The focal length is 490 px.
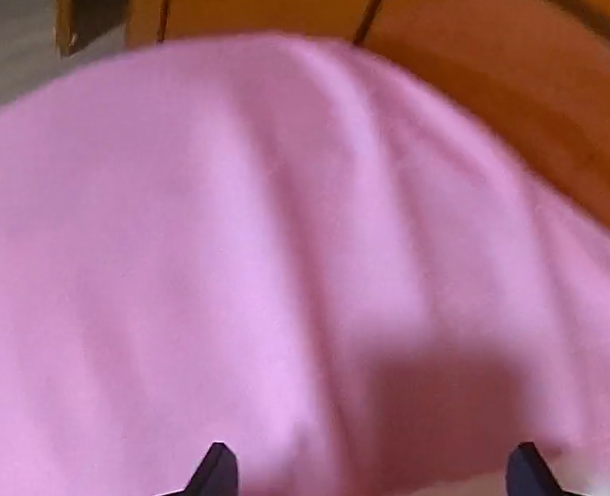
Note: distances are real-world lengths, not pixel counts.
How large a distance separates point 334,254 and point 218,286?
60 millimetres

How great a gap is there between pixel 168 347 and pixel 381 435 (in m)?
0.093

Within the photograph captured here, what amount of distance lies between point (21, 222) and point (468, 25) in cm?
39.3

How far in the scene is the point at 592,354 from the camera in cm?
24.5

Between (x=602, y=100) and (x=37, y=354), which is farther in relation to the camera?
(x=602, y=100)

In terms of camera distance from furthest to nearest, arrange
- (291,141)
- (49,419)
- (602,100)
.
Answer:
(602,100) → (291,141) → (49,419)

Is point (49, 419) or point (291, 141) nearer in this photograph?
point (49, 419)

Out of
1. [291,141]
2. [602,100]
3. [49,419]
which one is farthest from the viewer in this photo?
[602,100]

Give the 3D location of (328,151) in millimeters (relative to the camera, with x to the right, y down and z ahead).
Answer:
(13, -58, 288)

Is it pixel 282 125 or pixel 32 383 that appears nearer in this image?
pixel 32 383

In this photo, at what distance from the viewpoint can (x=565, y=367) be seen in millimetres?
233

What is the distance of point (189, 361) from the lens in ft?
0.605

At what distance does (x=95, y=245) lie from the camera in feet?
0.675

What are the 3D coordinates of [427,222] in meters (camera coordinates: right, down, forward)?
(0.069, -0.015, 0.271)

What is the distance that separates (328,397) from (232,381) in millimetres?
38

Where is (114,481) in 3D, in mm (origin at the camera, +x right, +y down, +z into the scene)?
(-70, 79, 149)

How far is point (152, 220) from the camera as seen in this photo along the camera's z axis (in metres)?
0.221

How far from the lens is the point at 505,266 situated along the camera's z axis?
269 mm

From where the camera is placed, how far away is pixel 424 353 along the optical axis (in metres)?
0.216

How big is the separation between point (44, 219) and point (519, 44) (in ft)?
1.271

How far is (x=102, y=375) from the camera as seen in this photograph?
17.2cm

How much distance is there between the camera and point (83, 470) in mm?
148

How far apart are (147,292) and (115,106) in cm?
12.9
